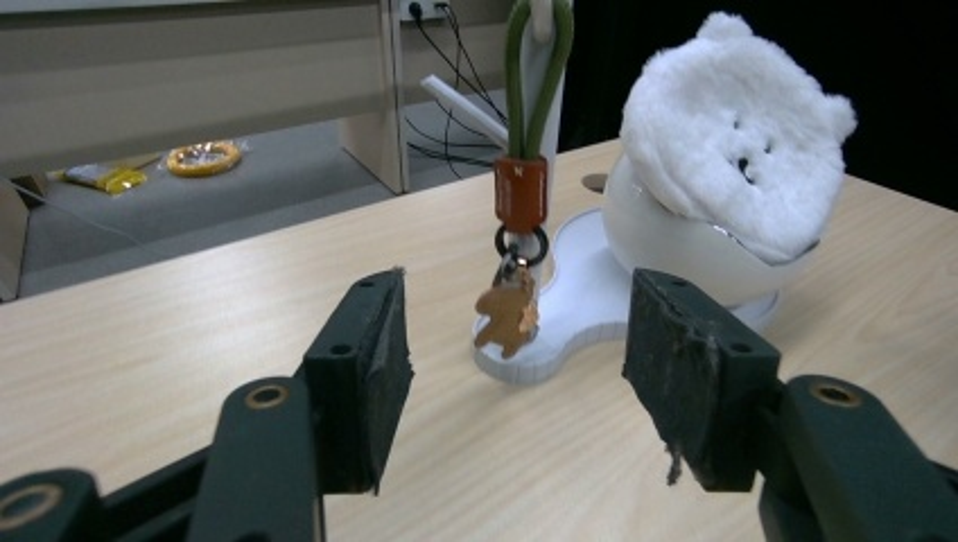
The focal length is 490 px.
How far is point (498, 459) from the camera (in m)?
0.247
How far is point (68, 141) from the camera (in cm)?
119.2
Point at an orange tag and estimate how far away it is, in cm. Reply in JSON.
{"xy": [520, 175], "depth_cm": 22.0}
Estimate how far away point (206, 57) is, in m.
1.246
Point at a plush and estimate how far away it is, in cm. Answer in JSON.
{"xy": [737, 129], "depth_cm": 28.6}
